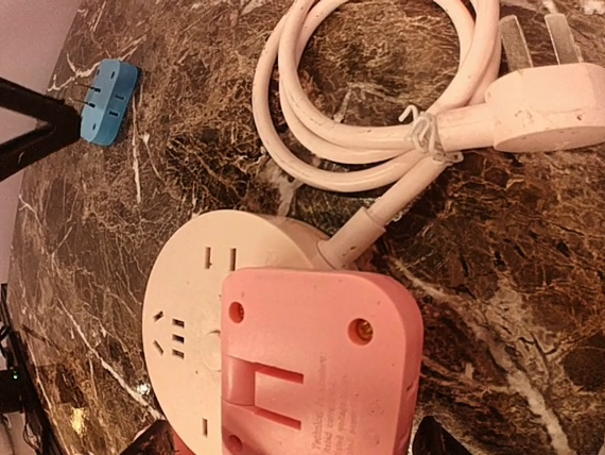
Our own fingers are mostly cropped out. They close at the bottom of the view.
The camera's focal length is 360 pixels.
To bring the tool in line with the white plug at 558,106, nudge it right.
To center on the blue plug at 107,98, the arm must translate left.
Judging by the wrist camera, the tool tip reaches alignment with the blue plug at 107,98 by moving up.
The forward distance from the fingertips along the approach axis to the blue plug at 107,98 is 18.2 centimetres.
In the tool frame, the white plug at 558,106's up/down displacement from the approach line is 9.1 centimetres up.
